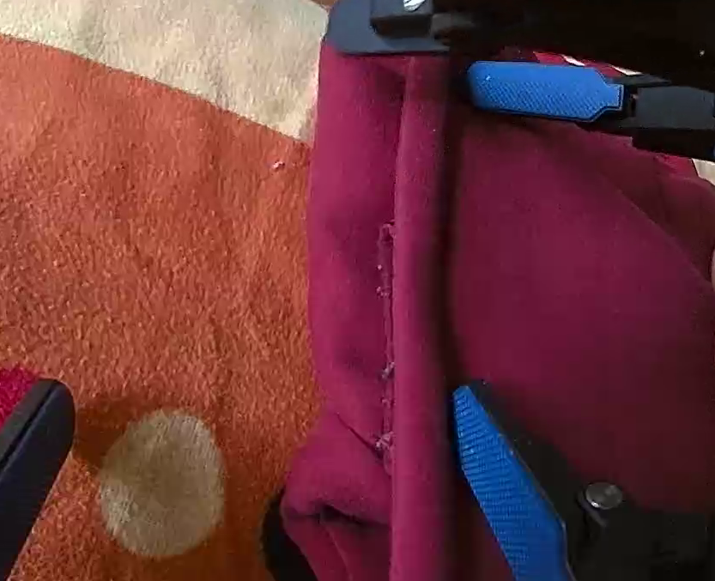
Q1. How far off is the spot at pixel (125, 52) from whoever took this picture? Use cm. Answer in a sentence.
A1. The camera sees the spot at pixel (125, 52) at a depth of 15.2 centimetres.

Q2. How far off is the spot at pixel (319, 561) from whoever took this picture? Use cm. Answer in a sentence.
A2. The camera sees the spot at pixel (319, 561) at a depth of 11.7 centimetres.

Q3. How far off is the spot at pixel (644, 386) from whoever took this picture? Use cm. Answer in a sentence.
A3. The camera sees the spot at pixel (644, 386) at a depth of 13.4 centimetres.

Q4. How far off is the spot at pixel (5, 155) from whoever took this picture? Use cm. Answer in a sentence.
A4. The camera sees the spot at pixel (5, 155) at a depth of 12.7 centimetres.

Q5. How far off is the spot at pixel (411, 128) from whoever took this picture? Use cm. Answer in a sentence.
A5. The camera sees the spot at pixel (411, 128) at a depth of 14.2 centimetres.

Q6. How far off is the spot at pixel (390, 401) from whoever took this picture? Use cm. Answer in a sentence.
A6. The camera sees the spot at pixel (390, 401) at a depth of 12.3 centimetres.

